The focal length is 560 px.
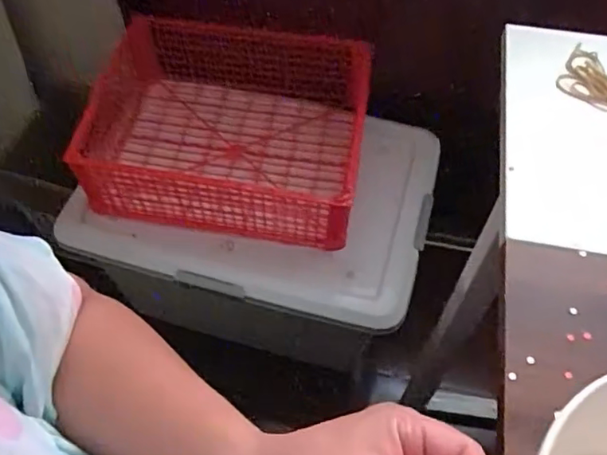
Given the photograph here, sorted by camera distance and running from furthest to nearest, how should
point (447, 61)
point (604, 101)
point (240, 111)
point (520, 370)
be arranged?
point (240, 111) → point (447, 61) → point (604, 101) → point (520, 370)

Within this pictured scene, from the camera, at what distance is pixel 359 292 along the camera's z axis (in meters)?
0.892

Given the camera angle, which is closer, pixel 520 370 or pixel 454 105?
pixel 520 370

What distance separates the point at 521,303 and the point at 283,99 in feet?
2.555

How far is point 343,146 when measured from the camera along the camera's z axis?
1.042 metres

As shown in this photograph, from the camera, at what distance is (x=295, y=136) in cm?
106.9

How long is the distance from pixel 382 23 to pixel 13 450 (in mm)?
856

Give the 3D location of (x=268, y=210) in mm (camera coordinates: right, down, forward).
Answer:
(-59, -27, 922)

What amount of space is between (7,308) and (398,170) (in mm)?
946

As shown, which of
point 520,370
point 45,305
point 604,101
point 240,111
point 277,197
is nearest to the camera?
point 45,305

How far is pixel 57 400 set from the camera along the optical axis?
31.3 centimetres

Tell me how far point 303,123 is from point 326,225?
0.827 feet

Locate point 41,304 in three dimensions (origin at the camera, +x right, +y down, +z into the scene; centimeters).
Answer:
(-14.5, 4.3, 30.7)

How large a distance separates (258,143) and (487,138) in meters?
0.442

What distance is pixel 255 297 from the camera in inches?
35.26

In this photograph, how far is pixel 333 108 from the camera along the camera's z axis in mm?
1093

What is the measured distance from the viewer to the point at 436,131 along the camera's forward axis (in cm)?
109.7

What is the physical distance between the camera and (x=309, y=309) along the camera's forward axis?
0.882m

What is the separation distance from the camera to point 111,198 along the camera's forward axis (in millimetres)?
940

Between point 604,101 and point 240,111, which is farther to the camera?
point 240,111

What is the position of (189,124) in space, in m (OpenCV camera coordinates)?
(-0.218, -0.197, 1.072)

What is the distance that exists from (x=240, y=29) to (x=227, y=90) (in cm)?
13.7

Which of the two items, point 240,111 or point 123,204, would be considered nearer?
point 123,204
